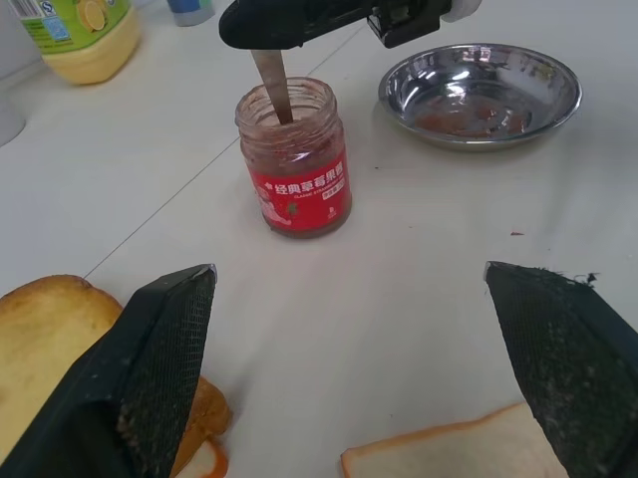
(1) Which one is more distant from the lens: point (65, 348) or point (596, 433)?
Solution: point (65, 348)
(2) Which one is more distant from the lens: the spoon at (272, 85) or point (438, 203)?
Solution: point (438, 203)
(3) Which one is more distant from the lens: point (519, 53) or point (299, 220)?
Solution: point (519, 53)
